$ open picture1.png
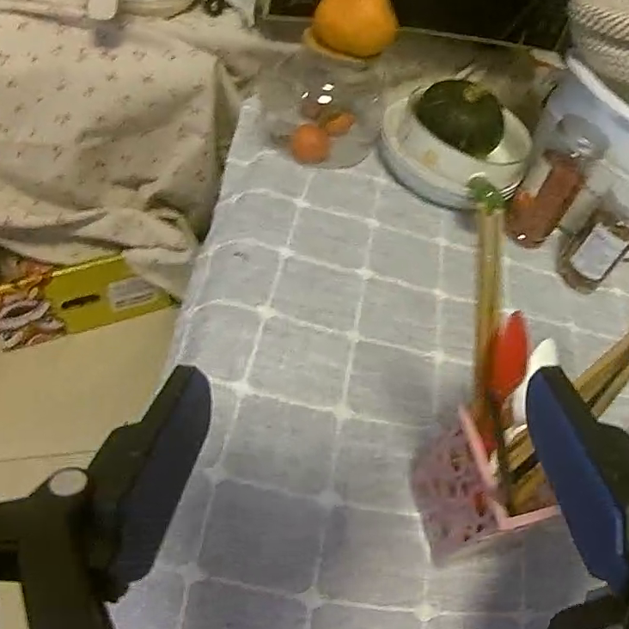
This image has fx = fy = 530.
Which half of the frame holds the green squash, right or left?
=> Right.
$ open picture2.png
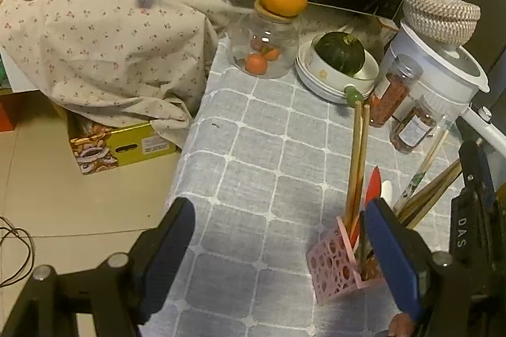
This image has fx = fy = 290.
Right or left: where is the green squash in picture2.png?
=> Right.
